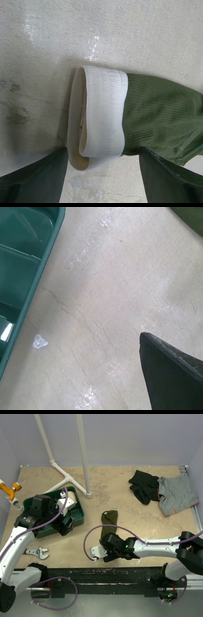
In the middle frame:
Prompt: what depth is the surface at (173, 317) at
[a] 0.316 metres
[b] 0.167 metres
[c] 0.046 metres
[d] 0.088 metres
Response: a

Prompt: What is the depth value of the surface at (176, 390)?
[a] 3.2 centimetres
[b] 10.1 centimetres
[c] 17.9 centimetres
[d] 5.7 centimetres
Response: b

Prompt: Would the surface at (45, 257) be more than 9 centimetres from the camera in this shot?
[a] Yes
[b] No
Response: a

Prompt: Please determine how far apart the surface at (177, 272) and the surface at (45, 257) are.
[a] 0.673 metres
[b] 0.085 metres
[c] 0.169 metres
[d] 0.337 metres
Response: c

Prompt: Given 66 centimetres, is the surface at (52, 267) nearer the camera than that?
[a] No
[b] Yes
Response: b

